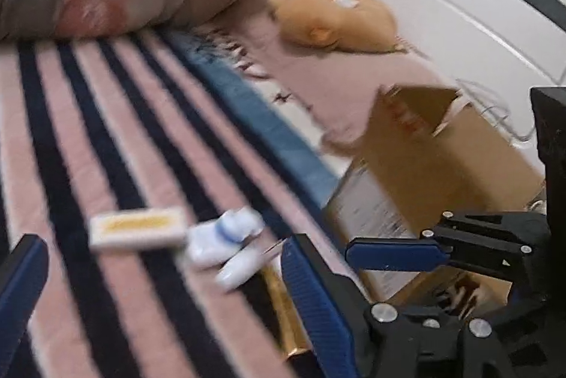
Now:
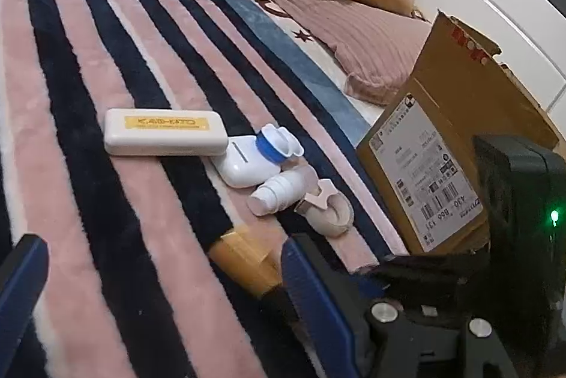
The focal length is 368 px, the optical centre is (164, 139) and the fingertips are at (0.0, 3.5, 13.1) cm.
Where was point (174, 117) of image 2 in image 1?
[144, 217]
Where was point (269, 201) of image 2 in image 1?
[227, 279]
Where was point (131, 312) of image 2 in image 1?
[111, 369]
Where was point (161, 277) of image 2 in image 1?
[134, 345]
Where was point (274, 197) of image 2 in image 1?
[232, 275]
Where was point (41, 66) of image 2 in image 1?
[41, 177]
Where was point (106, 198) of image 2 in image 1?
[92, 287]
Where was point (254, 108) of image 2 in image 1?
[223, 190]
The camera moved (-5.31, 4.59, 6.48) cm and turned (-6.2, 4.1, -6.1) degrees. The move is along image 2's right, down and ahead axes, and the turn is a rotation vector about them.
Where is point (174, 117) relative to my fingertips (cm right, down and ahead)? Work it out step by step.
In image 1: (144, 217)
Lens distortion: small
With the camera's turn undone = (144, 217) rotated by (6.2, -4.1, 6.1) degrees = (112, 173)
Parallax in x = 112 - 174 = -62 px
Pixels from centre = 112 - 164 = -52 px
Depth = (focal length · move right - pixels from centre · move ahead) / parallax = (368 · (-5.31) - (-52) · 6.48) / (-62) = (-1954.08 - (-336.96)) / (-62) = -1617.12 / (-62) = 26.1 cm
Right of the camera = (x - centre x) · depth / focal length = (174 - 164) · 26.1 / 368 = 0.7 cm
Down from the camera = (y - centre y) · depth / focal length = (117 - 139) · 26.1 / 368 = -1.6 cm
From the fingertips = (right, down, depth) - fingertips = (0.7, -1.6, 26.1) - (0.0, 3.5, 13.1) = (0.7, -5.1, 13.0) cm
If I closed now, would that point be between the fingertips? no
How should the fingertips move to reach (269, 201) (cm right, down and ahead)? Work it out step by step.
In image 1: (227, 279)
Lens distortion: small
With the camera's turn undone = (227, 279) rotated by (6.2, -4.1, 6.1) degrees = (186, 238)
Parallax in x = 186 - 269 = -83 px
Pixels from centre = 186 - 164 = 22 px
Depth = (focal length · move right - pixels from centre · move ahead) / parallax = (368 · (-5.31) - 22 · 6.48) / (-83) = (-1954.08 - 142.56) / (-83) = -2096.64 / (-83) = 25.3 cm
Right of the camera ≈ 7.5 cm
Down from the camera ≈ 4.4 cm
From the fingertips = (right, down, depth) - fingertips = (7.5, 4.4, 25.3) - (0.0, 3.5, 13.1) = (7.5, 0.9, 12.2) cm
If I closed now, would that point be between the fingertips? no
